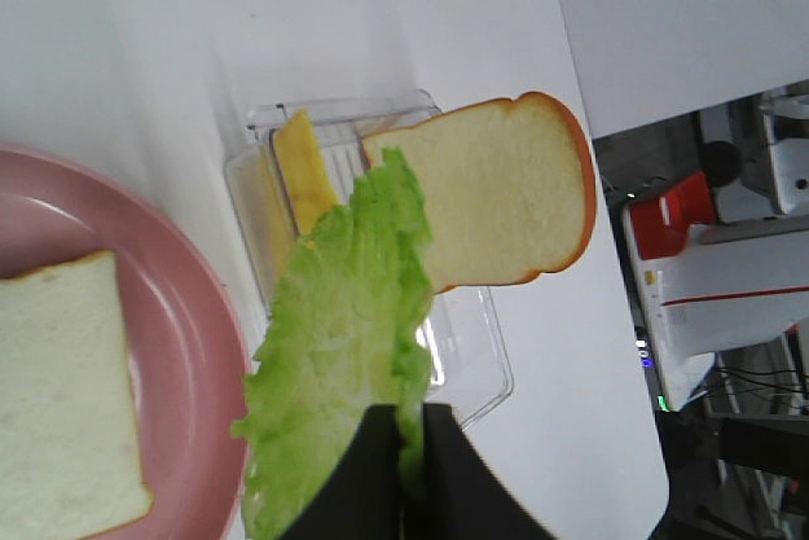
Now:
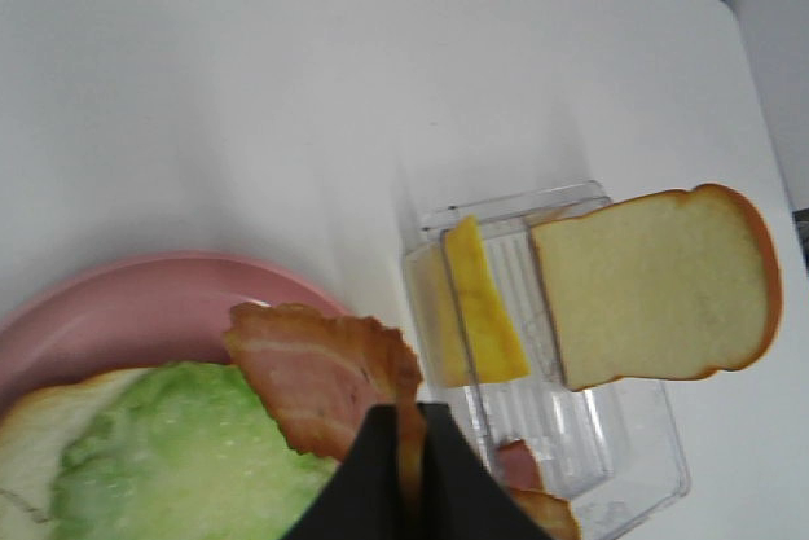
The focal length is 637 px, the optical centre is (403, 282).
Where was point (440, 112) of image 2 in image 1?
[261, 1]
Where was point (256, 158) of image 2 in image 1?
[34, 32]
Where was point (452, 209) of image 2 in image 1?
[279, 107]
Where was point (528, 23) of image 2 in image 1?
out of view
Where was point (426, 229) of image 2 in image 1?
[252, 128]
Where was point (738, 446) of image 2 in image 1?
[548, 350]
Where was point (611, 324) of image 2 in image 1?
[443, 234]
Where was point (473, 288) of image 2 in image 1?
[307, 190]
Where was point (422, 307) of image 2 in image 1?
[250, 218]
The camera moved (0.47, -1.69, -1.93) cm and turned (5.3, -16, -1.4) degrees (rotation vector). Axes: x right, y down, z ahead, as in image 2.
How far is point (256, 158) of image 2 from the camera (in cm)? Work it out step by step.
Match in image 1: (34, 32)
Lens distortion: small
Without the rotation = (34, 32) rotated by (-5.3, 16, 1.4) degrees = (255, 115)
Disparity in y = 115 - 158 = -43 px
Pixels from centre = 115 - 282 = -167 px
Depth = (focal length · move down - pixels from centre · move ahead) / disparity = (637 · (-1.69) - (-167) · (-1.93)) / (-43) = (-1076.53 - 322.31) / (-43) = -1398.84 / (-43) = 32.5 cm
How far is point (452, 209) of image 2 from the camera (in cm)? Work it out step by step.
Match in image 1: (279, 107)
Lens distortion: small
Without the rotation = (279, 107) rotated by (-5.3, 16, 1.4) degrees = (463, 171)
Disparity in y = 171 - 209 = -38 px
Pixels from centre = 171 - 282 = -111 px
Depth = (focal length · move down - pixels from centre · move ahead) / disparity = (637 · (-1.69) - (-111) · (-1.93)) / (-38) = (-1076.53 - 214.23) / (-38) = -1290.76 / (-38) = 34.0 cm
